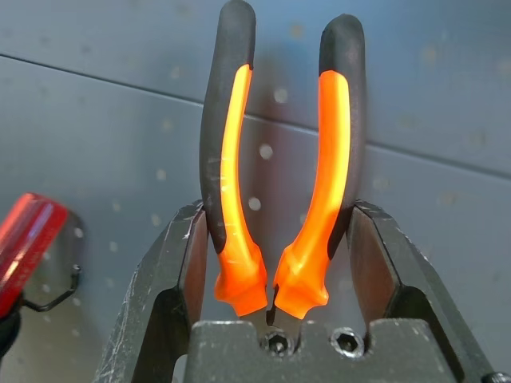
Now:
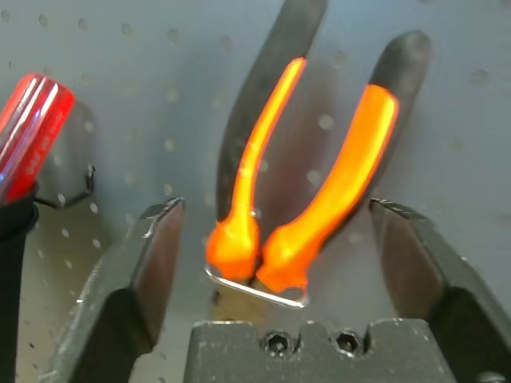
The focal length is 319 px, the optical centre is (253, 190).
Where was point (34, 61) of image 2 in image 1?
[34, 168]
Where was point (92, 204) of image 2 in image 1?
[75, 299]
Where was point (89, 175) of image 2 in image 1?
[75, 274]
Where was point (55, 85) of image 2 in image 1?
[49, 205]
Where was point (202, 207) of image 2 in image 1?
hidden
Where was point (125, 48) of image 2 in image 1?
[117, 172]
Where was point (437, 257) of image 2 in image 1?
on the gripper
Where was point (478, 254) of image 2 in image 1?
out of view
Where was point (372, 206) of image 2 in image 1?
hidden
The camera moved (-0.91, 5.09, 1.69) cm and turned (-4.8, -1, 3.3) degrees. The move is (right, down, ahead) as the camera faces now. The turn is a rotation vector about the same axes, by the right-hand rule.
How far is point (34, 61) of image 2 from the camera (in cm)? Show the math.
Match in image 1: (34, 168)
Lens distortion: small
Corrected for the turn = (34, 168) rotated by (4.8, 1, -3.3) degrees = (39, 154)
Shift in y = 154 - 61 = 93 px
Pixels from centre = 154 - 190 = -36 px
Depth = (focal length * move down - pixels from centre * move ahead) / shift = (319 * 5.09 - (-36) * 1.69) / 93 = (1623.71 - (-60.84)) / 93 = 1684.55 / 93 = 18.1 cm
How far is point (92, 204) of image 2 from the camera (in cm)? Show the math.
Match in image 1: (75, 299)
Lens distortion: small
Corrected for the turn = (75, 299) rotated by (4.8, 1, -3.3) degrees = (92, 279)
Shift in y = 279 - 204 = 75 px
Pixels from centre = 279 - 190 = 89 px
Depth = (focal length * move down - pixels from centre * move ahead) / shift = (319 * 5.09 - 89 * 1.69) / 75 = (1623.71 - 150.41) / 75 = 1473.3 / 75 = 19.6 cm
